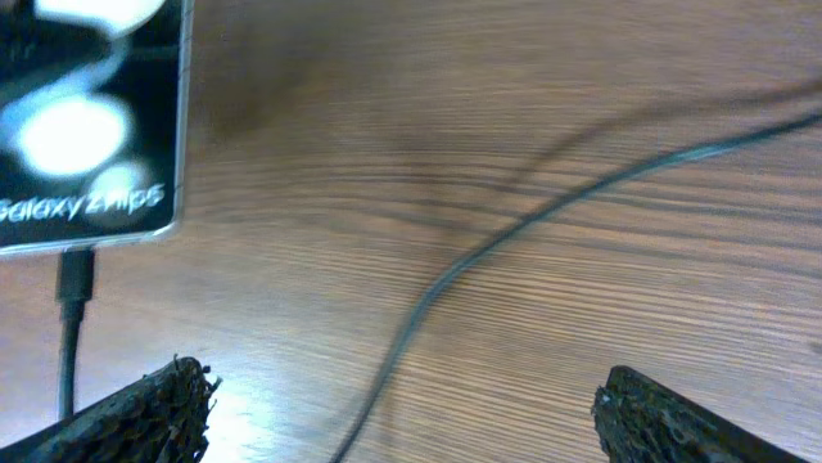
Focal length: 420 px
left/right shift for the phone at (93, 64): left 12.6 cm
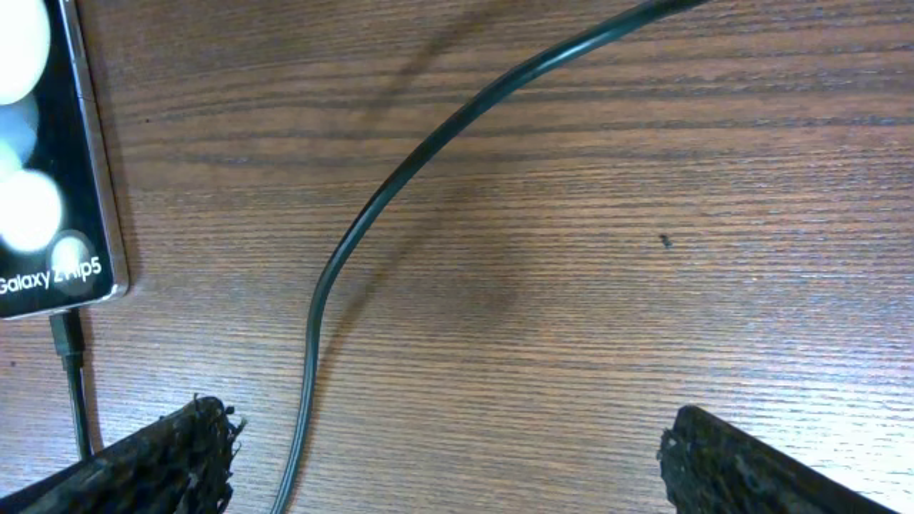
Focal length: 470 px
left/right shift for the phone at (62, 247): left 16.6 cm
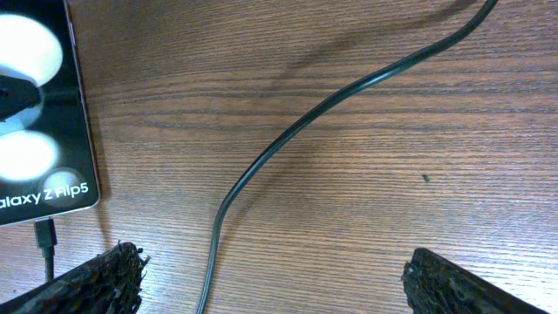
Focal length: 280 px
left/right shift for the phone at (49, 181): left 16.3 cm
